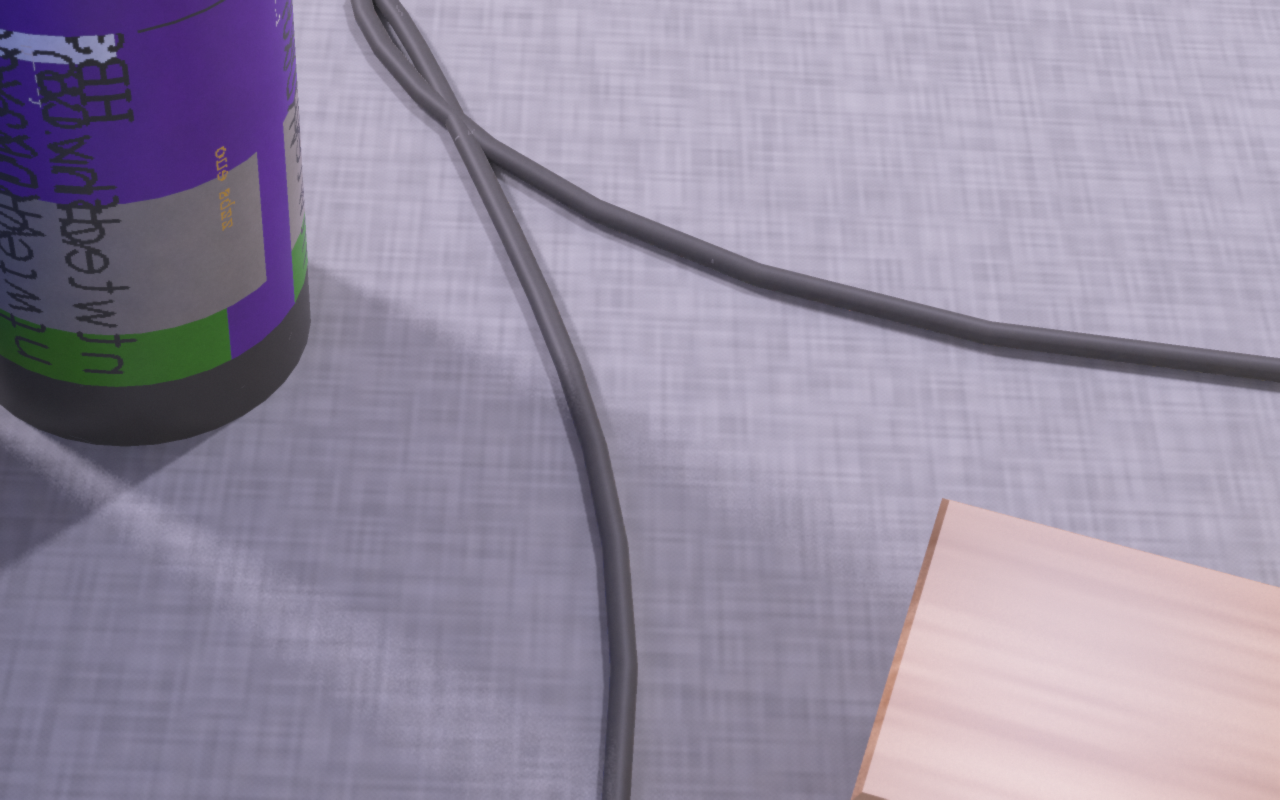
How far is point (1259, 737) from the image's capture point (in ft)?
1.062

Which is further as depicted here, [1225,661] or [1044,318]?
[1044,318]

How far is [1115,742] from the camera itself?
0.322m

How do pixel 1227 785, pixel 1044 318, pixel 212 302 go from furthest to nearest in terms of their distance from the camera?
pixel 1044 318 → pixel 212 302 → pixel 1227 785

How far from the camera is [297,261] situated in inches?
16.65

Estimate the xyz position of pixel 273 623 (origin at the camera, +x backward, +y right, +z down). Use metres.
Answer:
(-0.397, -0.059, 0.036)

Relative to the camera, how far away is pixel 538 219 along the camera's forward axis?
46.7cm

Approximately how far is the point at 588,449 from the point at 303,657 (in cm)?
6.3

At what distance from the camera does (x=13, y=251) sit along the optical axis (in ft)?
1.285

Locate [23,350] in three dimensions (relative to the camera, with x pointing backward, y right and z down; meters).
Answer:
(-0.409, -0.103, -0.008)

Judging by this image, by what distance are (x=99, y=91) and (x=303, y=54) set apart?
135 mm

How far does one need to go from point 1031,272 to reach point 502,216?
3.97 inches

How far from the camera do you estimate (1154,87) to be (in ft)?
1.657

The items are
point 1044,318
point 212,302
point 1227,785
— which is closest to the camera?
point 1227,785

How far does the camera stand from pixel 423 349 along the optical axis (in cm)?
44.1

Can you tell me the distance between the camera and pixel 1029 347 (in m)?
0.448

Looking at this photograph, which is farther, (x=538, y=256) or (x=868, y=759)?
(x=538, y=256)

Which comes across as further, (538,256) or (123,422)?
(538,256)

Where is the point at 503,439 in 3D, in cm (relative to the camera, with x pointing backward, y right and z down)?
(-42.8, -2.4, 0.7)

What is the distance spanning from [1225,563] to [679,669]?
0.097 meters

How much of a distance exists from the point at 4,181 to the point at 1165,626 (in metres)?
0.188

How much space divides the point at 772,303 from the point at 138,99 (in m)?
0.135

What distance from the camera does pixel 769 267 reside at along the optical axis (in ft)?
1.492
